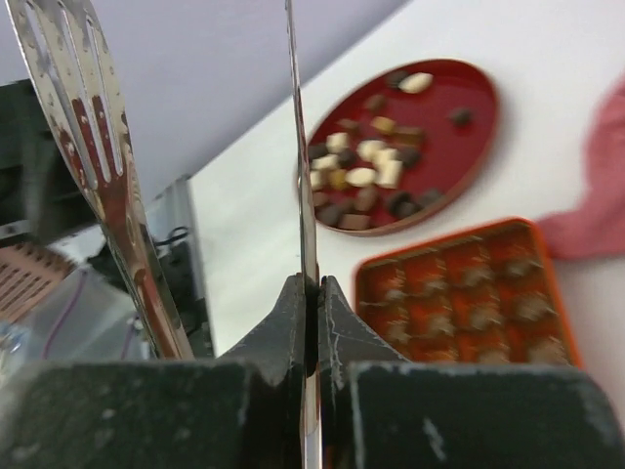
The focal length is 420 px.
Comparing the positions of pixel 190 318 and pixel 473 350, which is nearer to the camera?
pixel 473 350

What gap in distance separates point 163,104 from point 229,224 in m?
0.287

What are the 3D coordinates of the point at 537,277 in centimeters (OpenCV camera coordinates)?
(19.2, 3.6, 35.5)

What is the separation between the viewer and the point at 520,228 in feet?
1.242

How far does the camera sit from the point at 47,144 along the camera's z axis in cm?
26.3

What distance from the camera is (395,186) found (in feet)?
1.806

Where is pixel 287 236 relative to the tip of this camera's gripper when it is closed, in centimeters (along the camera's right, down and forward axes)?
(-3.7, -1.4, 47.8)

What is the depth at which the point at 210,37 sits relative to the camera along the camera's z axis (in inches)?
30.00

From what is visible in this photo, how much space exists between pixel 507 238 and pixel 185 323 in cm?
46.9

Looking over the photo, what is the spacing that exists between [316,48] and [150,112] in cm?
34.8

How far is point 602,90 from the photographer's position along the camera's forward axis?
0.465m

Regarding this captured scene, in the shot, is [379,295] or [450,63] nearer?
[379,295]

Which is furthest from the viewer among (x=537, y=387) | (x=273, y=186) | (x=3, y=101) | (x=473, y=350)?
(x=273, y=186)

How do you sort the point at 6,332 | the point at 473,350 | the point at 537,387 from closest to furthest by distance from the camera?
1. the point at 537,387
2. the point at 473,350
3. the point at 6,332

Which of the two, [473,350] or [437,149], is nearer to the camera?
[473,350]

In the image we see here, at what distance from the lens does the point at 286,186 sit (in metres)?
0.696

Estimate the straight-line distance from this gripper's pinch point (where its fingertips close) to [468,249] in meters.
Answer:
0.298

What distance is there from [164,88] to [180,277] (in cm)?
36.3

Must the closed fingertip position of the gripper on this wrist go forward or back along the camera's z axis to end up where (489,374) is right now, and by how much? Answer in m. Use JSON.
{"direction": "back", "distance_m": 0.116}

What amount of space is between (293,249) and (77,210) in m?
0.356

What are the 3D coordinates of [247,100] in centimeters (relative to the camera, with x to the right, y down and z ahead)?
(-13.2, -27.3, 85.9)

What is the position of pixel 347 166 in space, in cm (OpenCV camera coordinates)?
(5.1, -10.0, 62.2)

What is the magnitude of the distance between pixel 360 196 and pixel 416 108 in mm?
169

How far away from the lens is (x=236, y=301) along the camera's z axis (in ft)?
2.019

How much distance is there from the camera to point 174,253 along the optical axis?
75.5 cm

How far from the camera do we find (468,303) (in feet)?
1.258

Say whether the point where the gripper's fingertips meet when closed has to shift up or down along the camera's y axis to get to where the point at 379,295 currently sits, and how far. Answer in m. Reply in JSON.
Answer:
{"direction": "down", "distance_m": 0.046}
